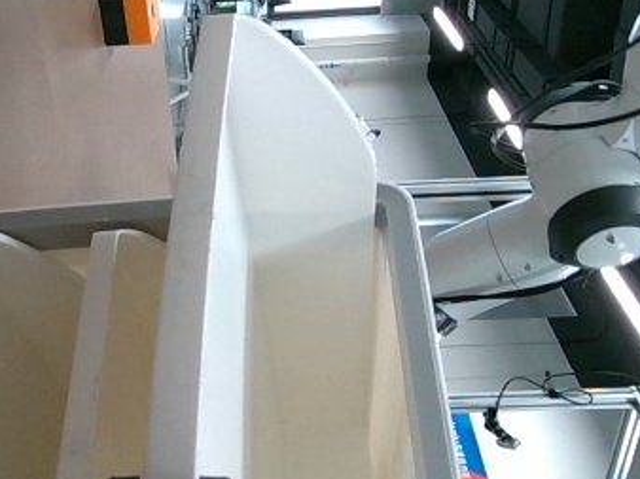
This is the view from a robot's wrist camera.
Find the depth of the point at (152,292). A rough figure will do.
13 inches.

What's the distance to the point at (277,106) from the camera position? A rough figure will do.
11 inches.

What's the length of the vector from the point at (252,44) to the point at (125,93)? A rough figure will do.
34 inches.

